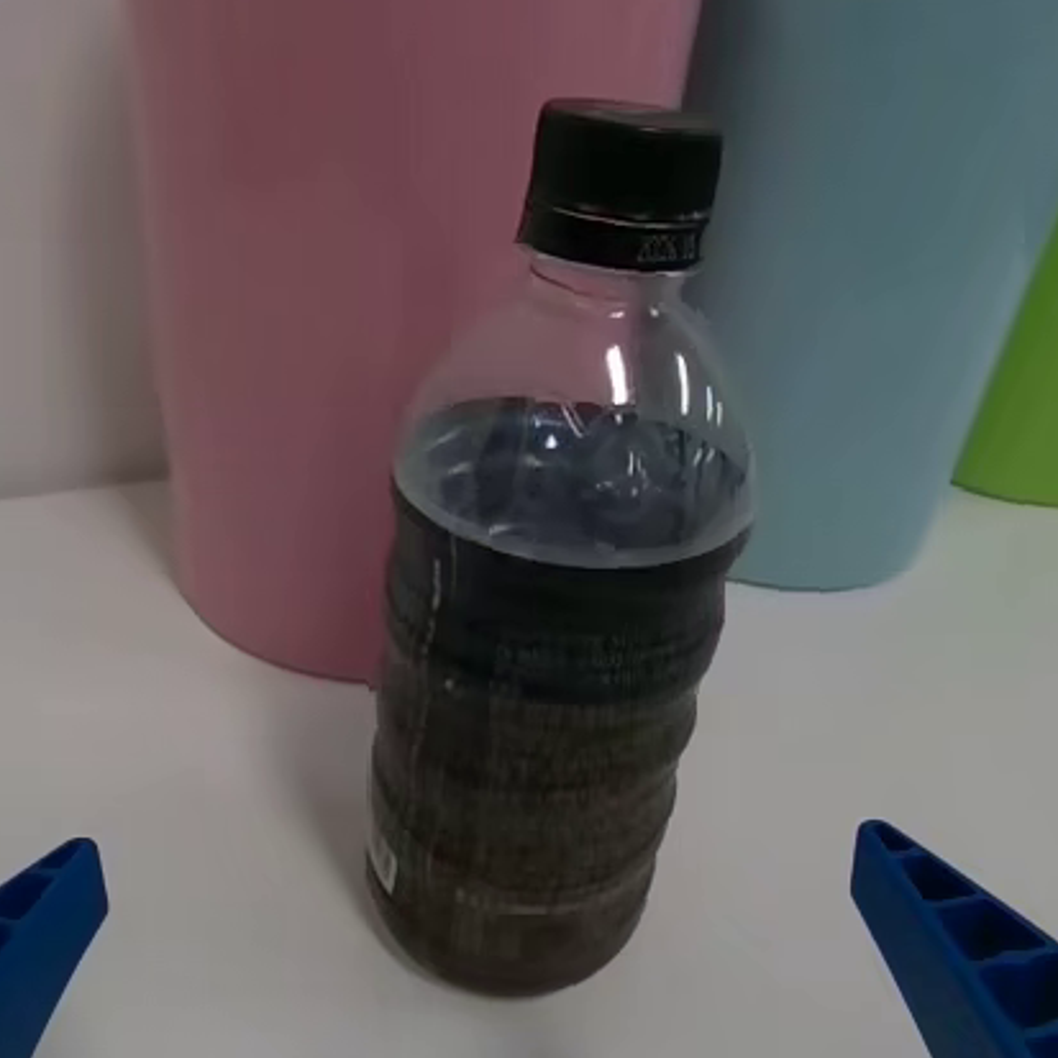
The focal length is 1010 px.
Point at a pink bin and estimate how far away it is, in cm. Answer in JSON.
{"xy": [336, 90], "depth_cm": 22.6}
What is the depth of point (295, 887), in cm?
25.0
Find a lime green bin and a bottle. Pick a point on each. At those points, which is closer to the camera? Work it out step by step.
Lime green bin: pixel (1043, 421), depth ≈ 45.5 cm
Bottle: pixel (575, 505), depth ≈ 16.6 cm
Compare the depths: 16.6 < 45.5
Answer: bottle
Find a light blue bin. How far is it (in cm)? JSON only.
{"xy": [900, 147], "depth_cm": 30.4}
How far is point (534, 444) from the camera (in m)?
0.167
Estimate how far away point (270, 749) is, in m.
0.292
